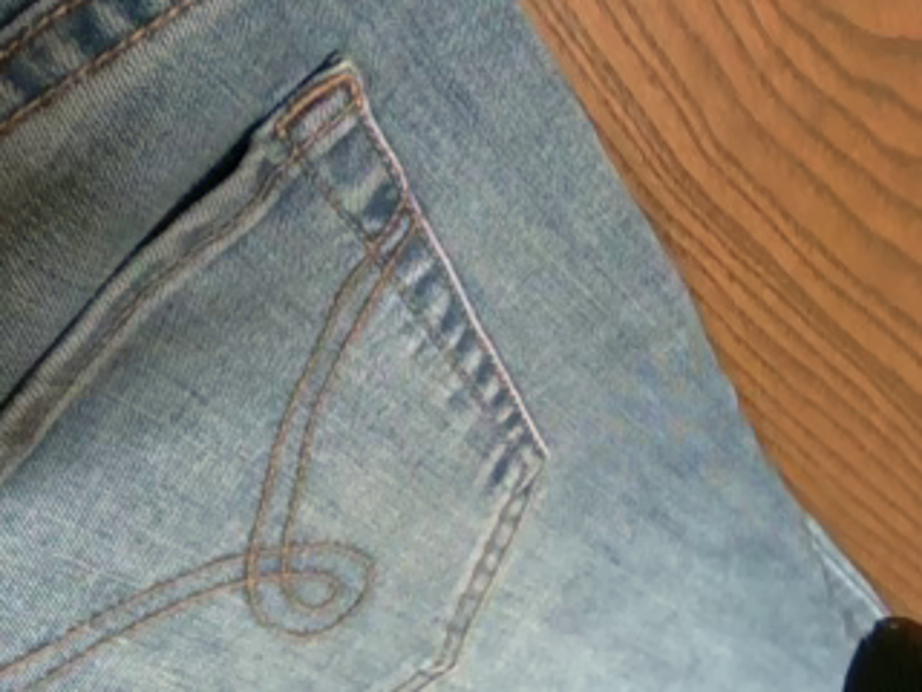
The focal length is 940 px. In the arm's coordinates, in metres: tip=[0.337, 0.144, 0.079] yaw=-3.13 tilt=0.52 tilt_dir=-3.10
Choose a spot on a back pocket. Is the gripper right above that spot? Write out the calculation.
Back pocket: pixel (214, 534)
Where the gripper would land: (151, 320)
Error right in the picture ≈ 0.007 m
Error up in the picture ≈ -0.050 m
Picture right, in the arm's axes = (cos(yaw), sin(yaw)) = (cos(-3.13), sin(-3.13)) = (-1.000, -0.012)
Picture up, in the arm's axes = (-sin(yaw), cos(yaw)) = (0.012, -1.000)
Move = error right * picture right + error up * picture up = 0.007 * (-1.000, -0.012) + (-0.050) * (0.012, -1.000) = (-0.008, 0.050) m
Goal = tip + move = (0.337, 0.144) + (-0.008, 0.050) = (0.329, 0.194) m
Distance to move = sqrt((-0.008)^2 + 0.050^2) = 0.051 m
Lined up (within 0.02 m)? 0.051 >= 0.02, so no
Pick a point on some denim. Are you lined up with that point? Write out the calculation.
Denim: pixel (84, 292)
Where the gripper would land: (151, 320)
Error right in the picture ≈ -0.011 m
Error up in the picture ≈ 0.008 m
Picture right, in the arm's axes = (cos(yaw), sin(yaw)) = (cos(-3.13), sin(-3.13)) = (-1.000, -0.012)
Picture up, in the arm's axes = (-sin(yaw), cos(yaw)) = (0.012, -1.000)
Move = error right * picture right + error up * picture up = -0.011 * (-1.000, -0.012) + 0.008 * (0.012, -1.000) = (0.011, -0.008) m
Goal = tip + move = (0.337, 0.144) + (0.011, -0.008) = (0.348, 0.136) m
Distance to move = sqrt(0.011^2 + (-0.008)^2) = 0.014 m
Lined up (within 0.02 m)? 0.014 < 0.02, so yes
